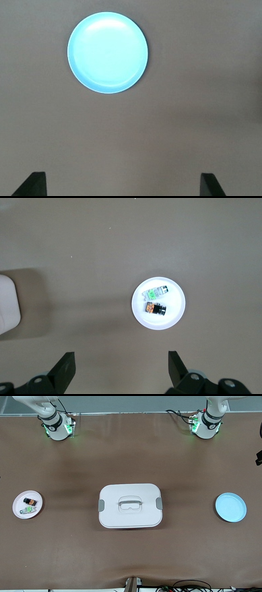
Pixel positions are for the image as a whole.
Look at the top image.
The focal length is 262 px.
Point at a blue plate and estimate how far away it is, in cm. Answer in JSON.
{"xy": [107, 52], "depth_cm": 60.6}
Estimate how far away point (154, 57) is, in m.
0.608
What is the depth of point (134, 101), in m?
0.631
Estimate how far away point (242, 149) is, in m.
0.641
